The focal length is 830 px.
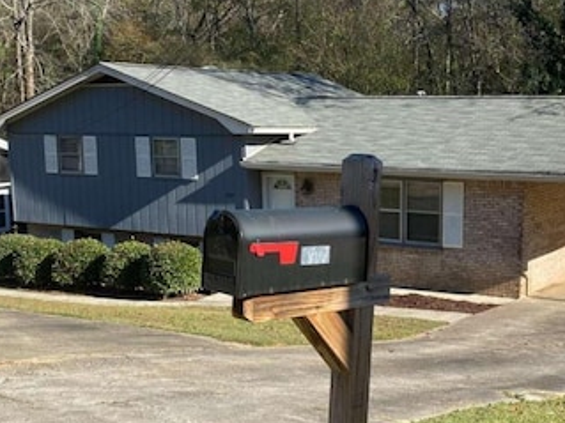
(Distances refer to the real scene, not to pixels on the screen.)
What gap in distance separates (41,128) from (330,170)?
31.0ft

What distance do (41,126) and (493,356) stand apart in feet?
52.9

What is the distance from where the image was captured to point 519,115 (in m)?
18.9

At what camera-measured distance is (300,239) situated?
11.1 feet

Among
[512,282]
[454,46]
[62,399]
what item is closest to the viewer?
[62,399]

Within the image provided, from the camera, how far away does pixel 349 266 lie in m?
3.58

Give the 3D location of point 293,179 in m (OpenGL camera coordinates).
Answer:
(0.27, 0.76, -19.90)

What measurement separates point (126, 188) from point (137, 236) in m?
1.30

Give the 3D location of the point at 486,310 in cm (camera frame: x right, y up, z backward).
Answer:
(386, -188, -1539)

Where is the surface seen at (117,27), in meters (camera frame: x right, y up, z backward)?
(-8.06, 9.10, -42.50)

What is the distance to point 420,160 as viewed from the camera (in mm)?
17521

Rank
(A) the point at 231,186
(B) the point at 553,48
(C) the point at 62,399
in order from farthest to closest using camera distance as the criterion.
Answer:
(B) the point at 553,48 > (A) the point at 231,186 > (C) the point at 62,399

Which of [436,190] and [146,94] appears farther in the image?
[146,94]

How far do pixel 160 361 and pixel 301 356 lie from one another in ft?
6.23

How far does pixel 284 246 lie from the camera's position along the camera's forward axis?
10.9 feet

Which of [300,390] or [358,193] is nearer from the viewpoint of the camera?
[358,193]

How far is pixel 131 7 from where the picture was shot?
44030 millimetres

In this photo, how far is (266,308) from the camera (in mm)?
3311

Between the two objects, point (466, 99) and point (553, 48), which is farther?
point (553, 48)

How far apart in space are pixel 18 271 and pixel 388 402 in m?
14.4

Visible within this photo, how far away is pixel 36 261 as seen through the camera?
2081 cm

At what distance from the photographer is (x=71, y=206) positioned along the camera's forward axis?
23.5 meters

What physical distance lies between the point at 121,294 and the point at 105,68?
5.91 meters
